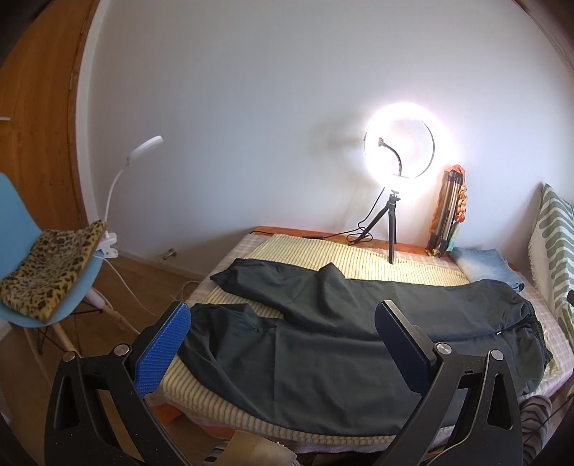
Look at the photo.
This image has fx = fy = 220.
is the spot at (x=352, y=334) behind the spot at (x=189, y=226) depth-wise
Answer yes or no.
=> no
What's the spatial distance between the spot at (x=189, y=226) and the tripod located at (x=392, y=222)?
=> 83.0 cm
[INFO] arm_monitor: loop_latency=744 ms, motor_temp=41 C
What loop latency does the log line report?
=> The log line reports a loop latency of 744 ms.
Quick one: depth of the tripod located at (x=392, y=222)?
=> 61.7 cm
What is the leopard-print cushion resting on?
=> The blue chair.
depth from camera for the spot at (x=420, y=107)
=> 52.6 cm
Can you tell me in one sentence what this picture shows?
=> A two-fingered gripper is facing a bed with a dark grey garment spread out on it, in a room with a ring light, a blue chair and a wooden door.
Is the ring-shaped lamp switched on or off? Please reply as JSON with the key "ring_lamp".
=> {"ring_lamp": "on"}
